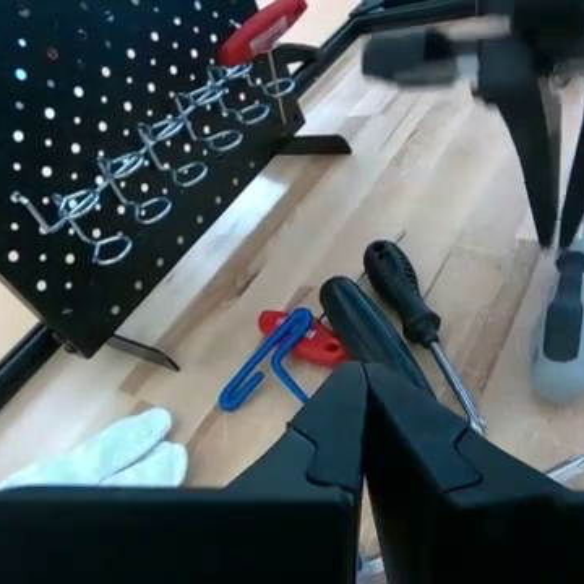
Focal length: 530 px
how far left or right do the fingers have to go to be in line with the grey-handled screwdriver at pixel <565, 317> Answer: Right: 116 mm
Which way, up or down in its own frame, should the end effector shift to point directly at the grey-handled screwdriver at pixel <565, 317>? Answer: Down
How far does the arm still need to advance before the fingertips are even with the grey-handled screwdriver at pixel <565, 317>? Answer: Roughly 145 mm
